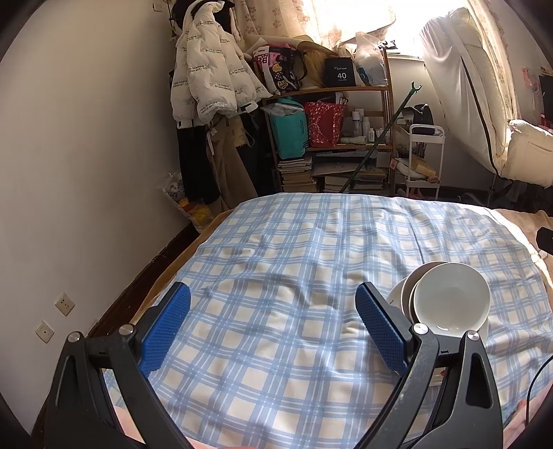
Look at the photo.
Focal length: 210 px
camera range gap the cluttered shelf at x=332, y=138 over the surface at x=216, y=102 (inches) = 12.7
camera range gap the surface at x=304, y=189 over the surface at x=359, y=349 (inches) = 39.3
camera range gap the surface at x=343, y=158 over the surface at x=387, y=313 (inches) = 42.0
